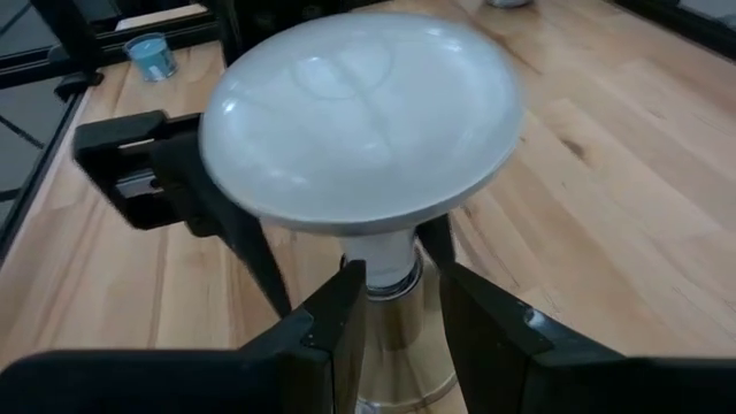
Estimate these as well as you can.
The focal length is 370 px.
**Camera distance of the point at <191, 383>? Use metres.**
The point at <191, 383> sits about 0.04 m away.

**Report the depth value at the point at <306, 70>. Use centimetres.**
12 cm from the camera.

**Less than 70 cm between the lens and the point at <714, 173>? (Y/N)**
Y

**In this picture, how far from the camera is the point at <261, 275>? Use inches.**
I'd say 5 in.

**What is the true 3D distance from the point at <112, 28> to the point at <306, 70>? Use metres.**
Looks like 0.67 m.

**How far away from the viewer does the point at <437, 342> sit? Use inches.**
Close to 9 in.

